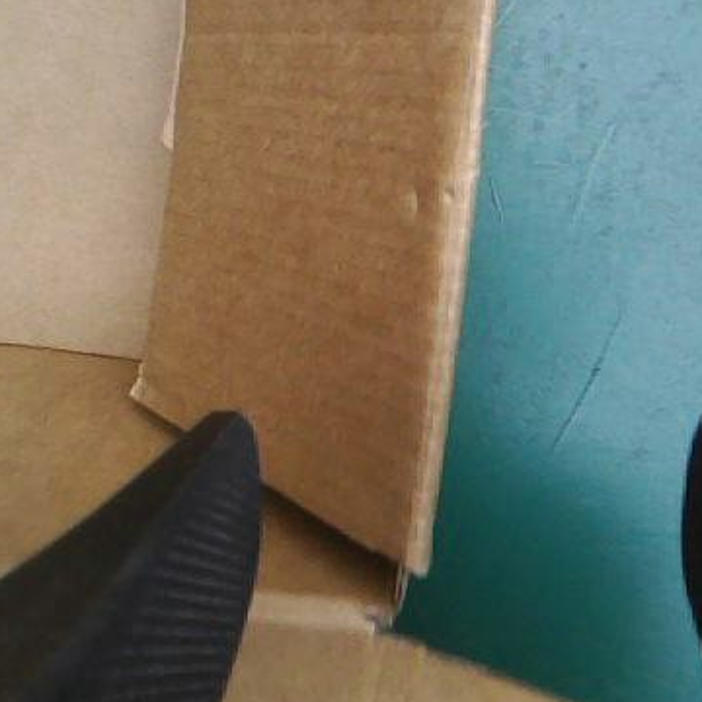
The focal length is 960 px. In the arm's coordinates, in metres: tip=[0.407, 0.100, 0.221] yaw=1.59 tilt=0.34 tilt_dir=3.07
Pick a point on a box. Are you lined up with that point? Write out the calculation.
Box: pixel (41, 264)
Where the gripper would land: (461, 435)
Offset right in the image ≈ -0.107 m
Offset up in the image ≈ 0.017 m
Image right, in the arm's axes = (cos(yaw), sin(yaw)) = (cos(1.59), sin(1.59)) = (-0.019, 1.000)
Image up, in the arm's axes = (-sin(yaw), cos(yaw)) = (-1.000, -0.019)
Move = offset right * image right + offset up * image up = -0.107 * (-0.019, 1.000) + 0.017 * (-1.000, -0.019) = (-0.015, -0.107) m
Goal = tip + move = (0.407, 0.100) + (-0.015, -0.107) = (0.392, -0.007) m
Distance to move = sqrt((-0.015)^2 + (-0.107)^2) = 0.108 m
Lined up (within 0.02 m)? 0.108 >= 0.02, so no
